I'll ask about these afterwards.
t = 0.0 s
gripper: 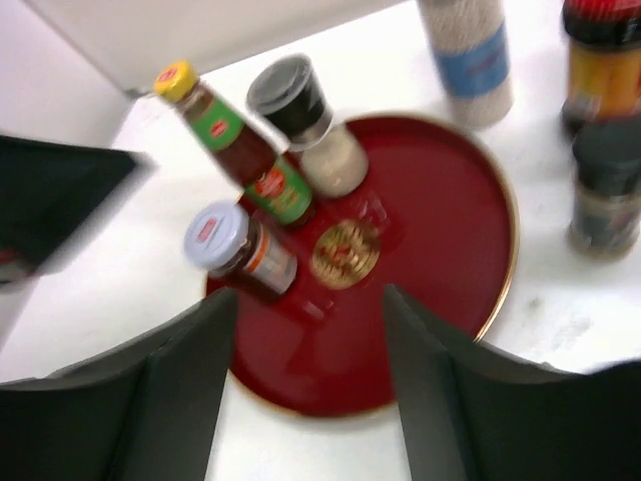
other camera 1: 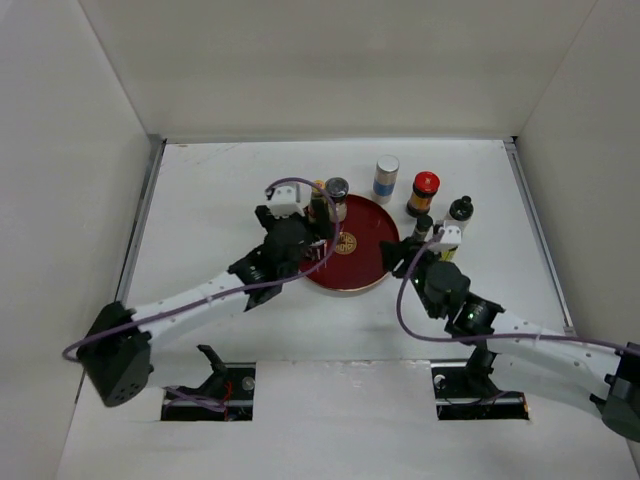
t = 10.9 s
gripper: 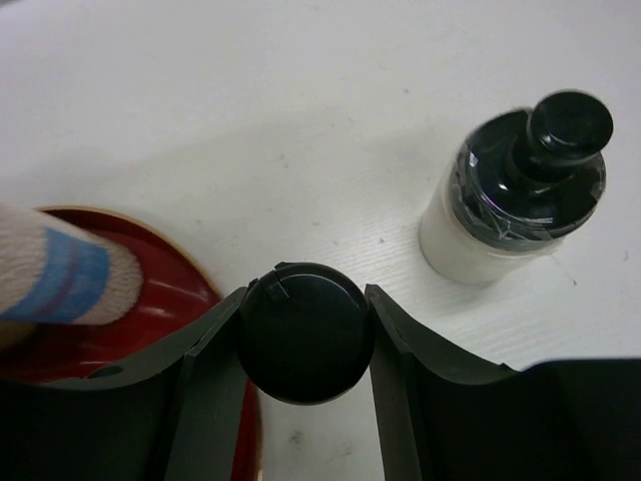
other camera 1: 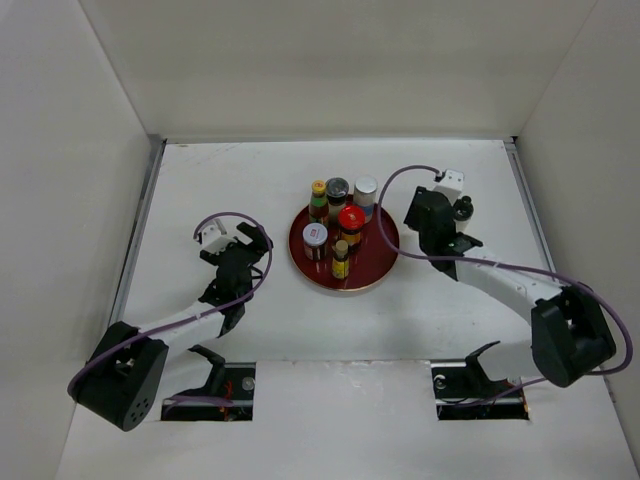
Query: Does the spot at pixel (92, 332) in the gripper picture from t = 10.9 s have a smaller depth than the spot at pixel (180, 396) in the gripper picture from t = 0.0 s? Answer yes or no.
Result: no
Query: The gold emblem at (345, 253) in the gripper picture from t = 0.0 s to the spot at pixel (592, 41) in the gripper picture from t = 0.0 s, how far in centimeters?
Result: around 24 cm
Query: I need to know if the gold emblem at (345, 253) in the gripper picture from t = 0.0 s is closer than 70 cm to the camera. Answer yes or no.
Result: yes
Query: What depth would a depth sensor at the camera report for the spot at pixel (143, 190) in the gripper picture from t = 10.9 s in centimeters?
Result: around 30 cm
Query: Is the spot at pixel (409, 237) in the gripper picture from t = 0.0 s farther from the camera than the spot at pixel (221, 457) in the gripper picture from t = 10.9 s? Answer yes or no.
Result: yes
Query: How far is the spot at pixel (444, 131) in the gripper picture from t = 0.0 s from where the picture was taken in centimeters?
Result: around 37 cm
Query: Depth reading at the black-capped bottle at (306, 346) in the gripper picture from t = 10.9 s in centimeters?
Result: around 12 cm
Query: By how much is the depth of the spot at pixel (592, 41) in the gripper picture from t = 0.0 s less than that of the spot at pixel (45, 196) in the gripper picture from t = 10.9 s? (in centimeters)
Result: 7 cm
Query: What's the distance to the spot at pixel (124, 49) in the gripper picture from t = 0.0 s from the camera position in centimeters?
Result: around 75 cm
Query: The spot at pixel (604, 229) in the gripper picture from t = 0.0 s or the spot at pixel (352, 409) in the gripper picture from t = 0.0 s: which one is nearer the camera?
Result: the spot at pixel (604, 229) in the gripper picture from t = 0.0 s
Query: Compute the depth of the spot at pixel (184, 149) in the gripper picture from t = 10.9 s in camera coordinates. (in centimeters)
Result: around 30 cm
